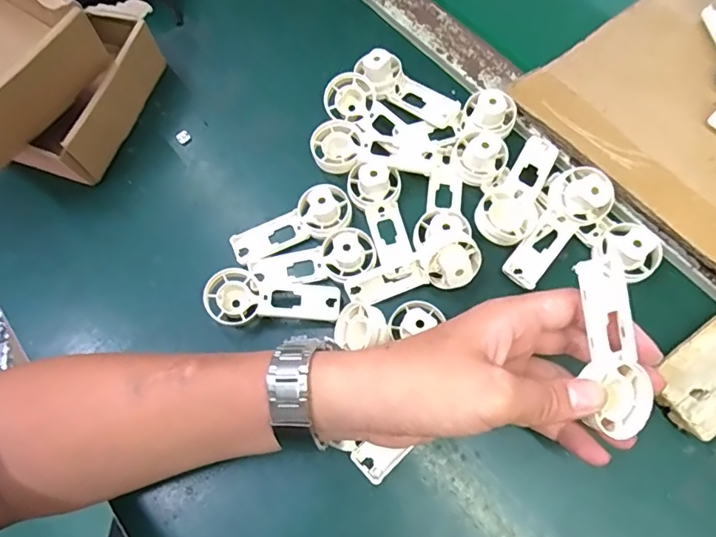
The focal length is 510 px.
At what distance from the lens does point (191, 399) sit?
0.270 meters

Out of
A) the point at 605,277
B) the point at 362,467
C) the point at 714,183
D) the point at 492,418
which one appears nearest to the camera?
the point at 492,418

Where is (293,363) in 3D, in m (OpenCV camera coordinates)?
(-0.034, 0.049, 0.262)

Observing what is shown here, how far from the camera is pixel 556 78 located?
1.367 feet

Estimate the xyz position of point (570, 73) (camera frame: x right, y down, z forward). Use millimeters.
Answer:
(168, -155, 418)

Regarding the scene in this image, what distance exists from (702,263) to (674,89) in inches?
5.50

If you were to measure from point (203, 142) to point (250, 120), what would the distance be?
0.144ft

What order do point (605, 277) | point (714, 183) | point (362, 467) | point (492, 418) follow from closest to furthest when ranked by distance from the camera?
point (492, 418)
point (605, 277)
point (362, 467)
point (714, 183)

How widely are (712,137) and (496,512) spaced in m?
0.303

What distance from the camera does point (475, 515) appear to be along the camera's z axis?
0.320 m

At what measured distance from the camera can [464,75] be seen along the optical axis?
434 mm

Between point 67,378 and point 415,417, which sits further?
point 67,378

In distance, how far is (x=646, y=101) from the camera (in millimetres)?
401

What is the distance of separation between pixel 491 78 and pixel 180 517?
406 millimetres

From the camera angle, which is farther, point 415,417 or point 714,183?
point 714,183

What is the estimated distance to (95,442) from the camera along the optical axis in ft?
0.872

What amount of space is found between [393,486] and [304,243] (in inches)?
7.02

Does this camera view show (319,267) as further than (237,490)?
Yes

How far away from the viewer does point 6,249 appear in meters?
0.407

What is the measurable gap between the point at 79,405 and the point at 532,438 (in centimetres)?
27.4

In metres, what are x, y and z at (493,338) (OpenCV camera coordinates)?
(0.067, 0.035, 0.260)

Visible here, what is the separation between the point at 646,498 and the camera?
1.051 feet

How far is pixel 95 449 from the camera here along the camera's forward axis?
267mm
